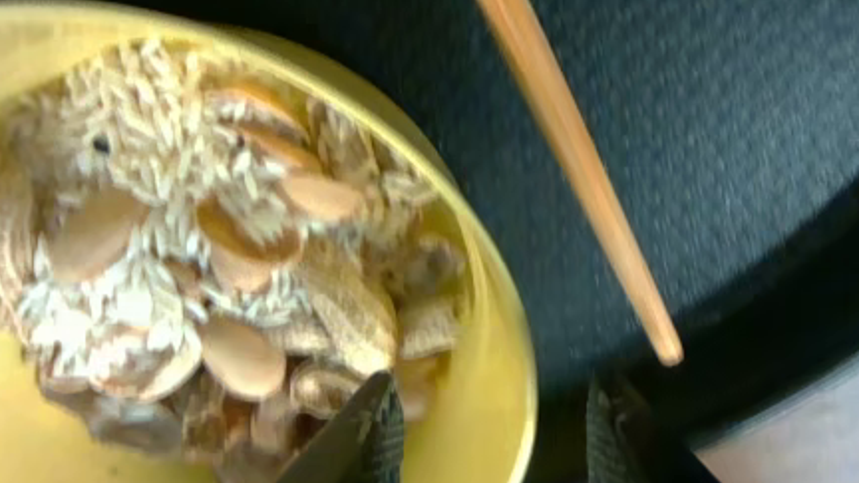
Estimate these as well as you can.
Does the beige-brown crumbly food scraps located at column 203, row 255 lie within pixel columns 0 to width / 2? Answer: Yes
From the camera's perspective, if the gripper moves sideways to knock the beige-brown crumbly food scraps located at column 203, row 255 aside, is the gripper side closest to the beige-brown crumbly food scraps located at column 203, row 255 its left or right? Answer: Left
